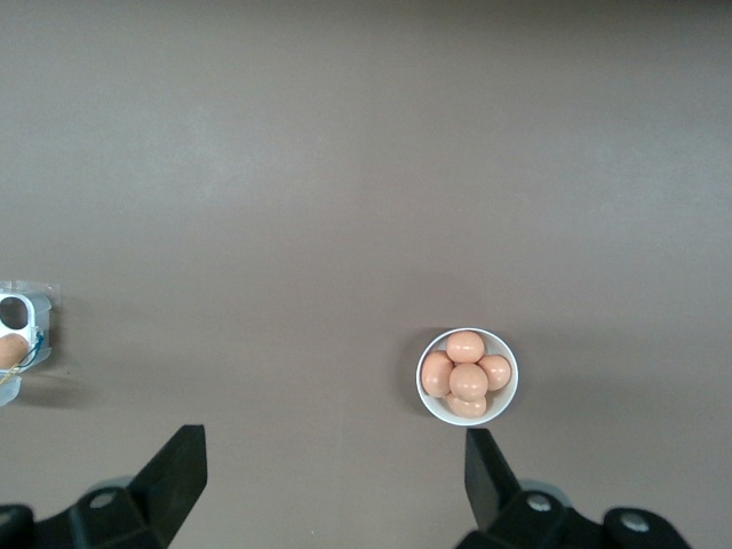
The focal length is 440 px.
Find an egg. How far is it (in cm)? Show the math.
Position in the image: (496, 368)
Endpoints: (490, 355), (503, 387)
Apparent size = √((503 − 490)² + (387 − 355)²) = 35 px
Actual size ≈ 3.9 cm
Depth = focal length × actual size ÷ apparent size = 440 × 3.9 ÷ 35 = 49.0 cm
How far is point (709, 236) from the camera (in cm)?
53.2
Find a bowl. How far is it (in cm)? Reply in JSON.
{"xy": [496, 345], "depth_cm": 52.2}
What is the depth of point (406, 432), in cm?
57.3
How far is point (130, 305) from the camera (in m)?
0.565
